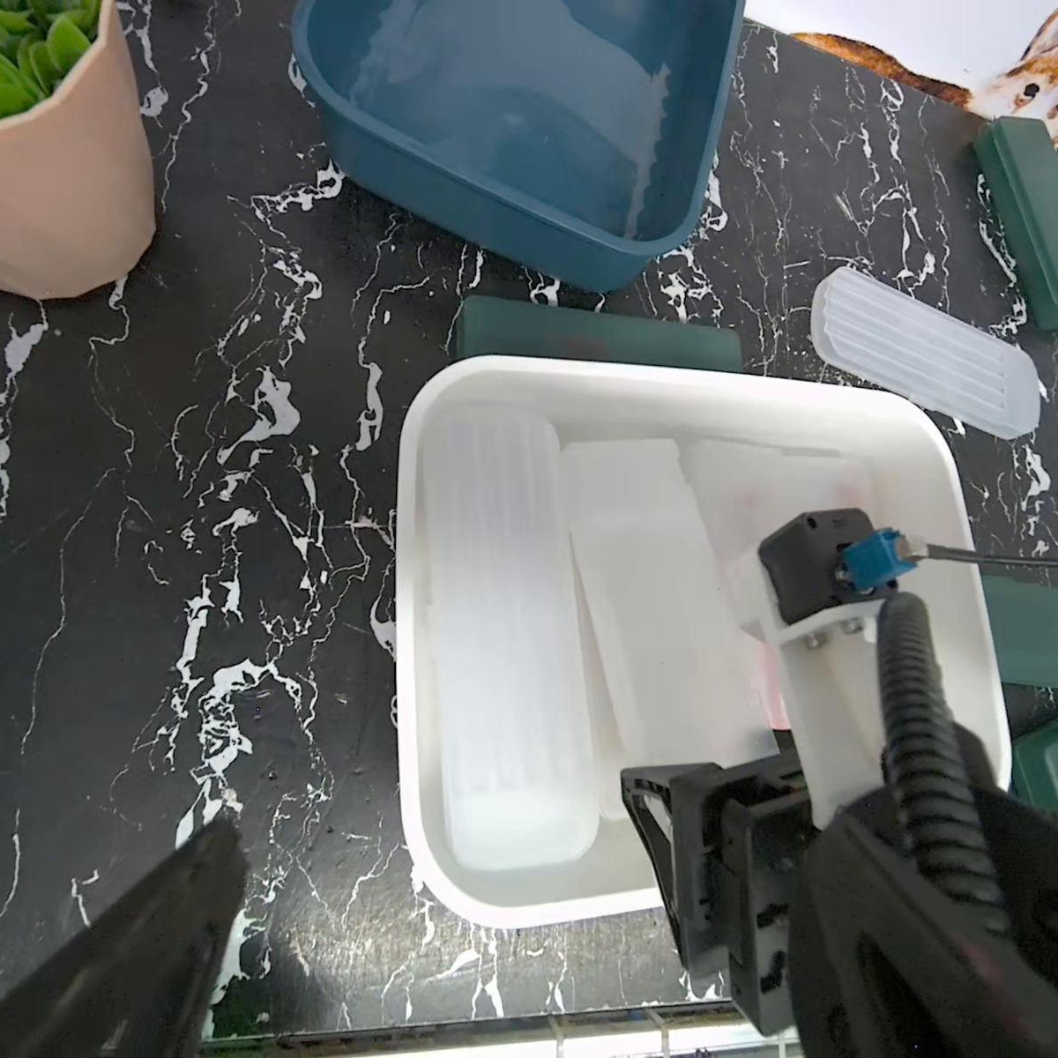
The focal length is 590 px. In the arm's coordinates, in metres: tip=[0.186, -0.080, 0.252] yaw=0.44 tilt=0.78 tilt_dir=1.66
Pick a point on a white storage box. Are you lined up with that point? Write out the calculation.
White storage box: at (603, 402)
Spot straight below the gripper: (408, 744)
Offset right in the picture ≈ 0.103 m
Offset up in the picture ≈ 0.166 m
Picture right, in the arm's axes = (cos(yaw), sin(yaw)) = (cos(0.44), sin(0.44)) = (0.905, 0.426)
Picture up, in the arm's axes = (-sin(yaw), cos(yaw)) = (-0.426, 0.905)
Move = offset right * picture right + offset up * picture up = 0.103 * (0.905, 0.426) + 0.166 * (-0.426, 0.905) = (0.022, 0.194) m
New position = tip + move = (0.186, -0.080) + (0.022, 0.194) = (0.208, 0.114) m
Length of the move = sqrt(0.022^2 + 0.194^2) = 0.195 m
Lined up (within 0.02 m)? 0.195 >= 0.02, so no
